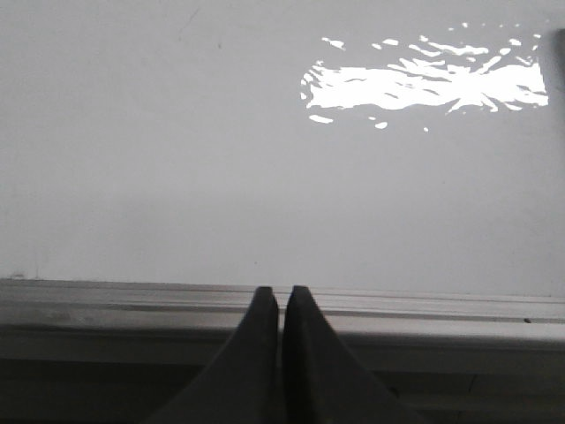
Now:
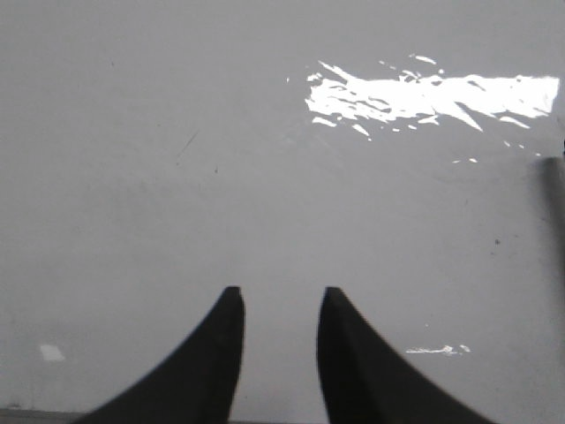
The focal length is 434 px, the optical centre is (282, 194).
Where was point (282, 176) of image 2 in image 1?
[288, 52]
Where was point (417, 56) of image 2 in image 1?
out of view
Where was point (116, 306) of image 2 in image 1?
[122, 180]
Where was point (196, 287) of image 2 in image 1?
[202, 161]
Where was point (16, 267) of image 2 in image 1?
[18, 143]
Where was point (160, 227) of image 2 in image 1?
[164, 104]
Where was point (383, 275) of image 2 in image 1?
[394, 146]
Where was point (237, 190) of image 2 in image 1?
[242, 66]
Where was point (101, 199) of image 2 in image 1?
[103, 77]
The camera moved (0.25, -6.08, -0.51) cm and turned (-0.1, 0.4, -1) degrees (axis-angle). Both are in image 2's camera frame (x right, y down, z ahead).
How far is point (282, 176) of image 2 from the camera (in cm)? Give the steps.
Match in image 1: (288, 52)
Lens distortion: small
Without the rotation = (288, 52) rotated by (0.1, -0.4, 1) degrees = (287, 51)
Disparity in y = 51 − 176 = -125 px
Pixels from centre = 51 − 194 = -143 px
Depth = (focal length × move down − pixels from centre × move ahead) / disparity = (434 × (-6.08) − (-143) × (-0.51)) / (-125) = (-2638.72 − 72.93) / (-125) = -2711.65 / (-125) = 21.7 cm
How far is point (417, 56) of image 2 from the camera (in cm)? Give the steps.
Match in image 1: out of view, so can't triangulate
Estimated depth ≈ 23.1 cm
